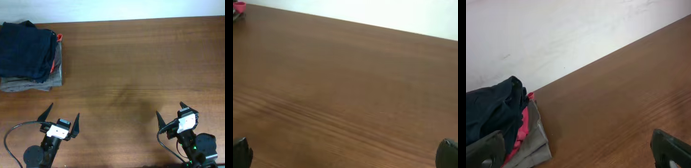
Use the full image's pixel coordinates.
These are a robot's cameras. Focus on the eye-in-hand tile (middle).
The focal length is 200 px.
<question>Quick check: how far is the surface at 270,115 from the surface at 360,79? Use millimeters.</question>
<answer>181 millimeters.</answer>
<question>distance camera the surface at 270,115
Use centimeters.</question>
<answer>31.5 centimeters.</answer>
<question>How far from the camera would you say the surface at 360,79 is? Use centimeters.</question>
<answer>40.2 centimeters.</answer>
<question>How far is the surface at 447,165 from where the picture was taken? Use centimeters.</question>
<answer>8.9 centimeters.</answer>
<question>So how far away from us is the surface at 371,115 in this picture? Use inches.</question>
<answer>13.0 inches.</answer>
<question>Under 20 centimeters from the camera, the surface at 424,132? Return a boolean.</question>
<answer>False</answer>
